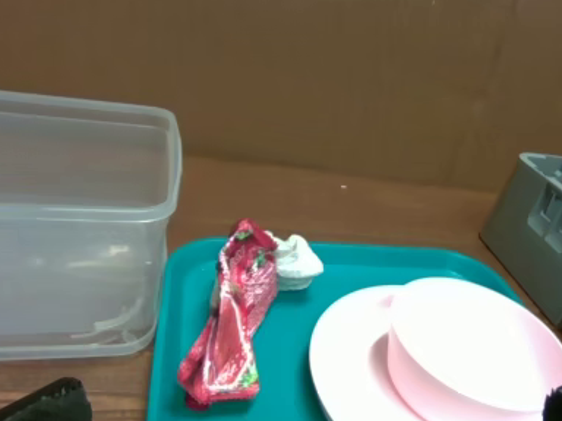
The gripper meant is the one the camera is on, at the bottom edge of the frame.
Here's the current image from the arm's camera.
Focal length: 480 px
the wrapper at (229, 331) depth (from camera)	0.301 m.
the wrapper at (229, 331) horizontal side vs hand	Left.
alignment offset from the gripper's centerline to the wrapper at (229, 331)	Left by 0.056 m and down by 0.114 m.
